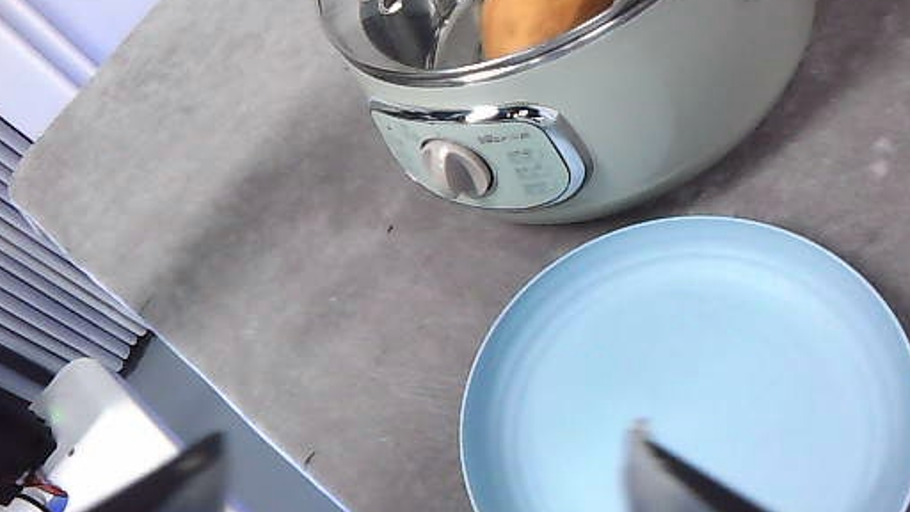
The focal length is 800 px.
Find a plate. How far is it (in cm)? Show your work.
Position in the image: (724, 331)
Edges: (471, 501), (903, 333)
Size in the image = sqrt((903 - 471)^2 + (501 - 333)^2) = 464 px
Real size ≈ 20.0 cm
Distance = focal length * real size / size in the image = 800 * 20.0 / 464 = 34.5 cm
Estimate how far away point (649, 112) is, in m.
0.368
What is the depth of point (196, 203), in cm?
64.0
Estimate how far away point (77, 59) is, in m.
1.418
